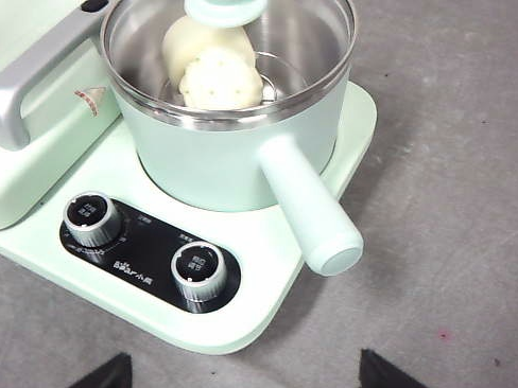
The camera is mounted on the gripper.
The gap between the jaw tips and the knob located at (197, 264) is about 174 millimetres.
